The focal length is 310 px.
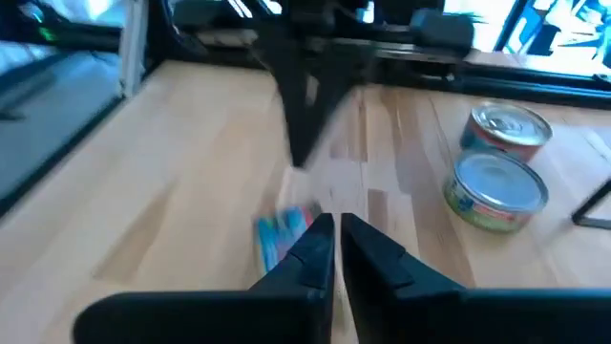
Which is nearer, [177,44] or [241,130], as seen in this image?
[241,130]

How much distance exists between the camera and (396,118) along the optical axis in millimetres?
416

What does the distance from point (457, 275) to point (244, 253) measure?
177 millimetres

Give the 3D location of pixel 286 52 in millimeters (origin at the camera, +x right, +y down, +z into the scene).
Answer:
(-15, -71, 184)

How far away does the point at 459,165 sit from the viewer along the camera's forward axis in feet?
1.00

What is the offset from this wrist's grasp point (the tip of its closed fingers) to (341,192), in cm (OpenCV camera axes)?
(1.9, 0.2, 20.4)

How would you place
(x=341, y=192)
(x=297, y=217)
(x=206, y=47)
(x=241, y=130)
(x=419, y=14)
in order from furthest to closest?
(x=241, y=130) > (x=341, y=192) > (x=297, y=217) > (x=206, y=47) > (x=419, y=14)

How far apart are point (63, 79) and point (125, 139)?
191mm

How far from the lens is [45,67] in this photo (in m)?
0.46

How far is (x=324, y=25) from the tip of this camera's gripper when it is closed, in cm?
12.4

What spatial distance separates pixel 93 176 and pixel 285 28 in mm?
257

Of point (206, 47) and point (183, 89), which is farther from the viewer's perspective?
point (183, 89)

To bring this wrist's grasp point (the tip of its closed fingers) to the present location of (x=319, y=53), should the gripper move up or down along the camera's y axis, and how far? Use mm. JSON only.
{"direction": "up", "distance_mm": 90}

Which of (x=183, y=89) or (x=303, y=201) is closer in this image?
(x=303, y=201)

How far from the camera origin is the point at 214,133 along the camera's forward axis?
0.37 meters

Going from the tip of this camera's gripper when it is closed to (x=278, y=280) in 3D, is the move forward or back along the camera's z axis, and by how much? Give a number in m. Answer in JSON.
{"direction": "back", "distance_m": 0.048}

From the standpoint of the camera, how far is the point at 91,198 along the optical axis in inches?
11.37

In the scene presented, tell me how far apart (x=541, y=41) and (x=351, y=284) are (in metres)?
2.47

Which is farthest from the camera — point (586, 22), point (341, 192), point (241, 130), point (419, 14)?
point (586, 22)

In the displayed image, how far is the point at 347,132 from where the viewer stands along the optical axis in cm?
38.7

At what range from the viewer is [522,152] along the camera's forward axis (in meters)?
0.32

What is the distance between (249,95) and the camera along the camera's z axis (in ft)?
1.43

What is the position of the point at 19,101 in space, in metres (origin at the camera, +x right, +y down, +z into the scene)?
(-0.375, -0.090, 0.392)

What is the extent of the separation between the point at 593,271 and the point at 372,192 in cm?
19.8

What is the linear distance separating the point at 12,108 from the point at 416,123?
512 millimetres

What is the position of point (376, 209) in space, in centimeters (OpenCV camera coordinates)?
(6.2, 3.6, 30.0)

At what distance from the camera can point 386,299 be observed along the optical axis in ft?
0.20
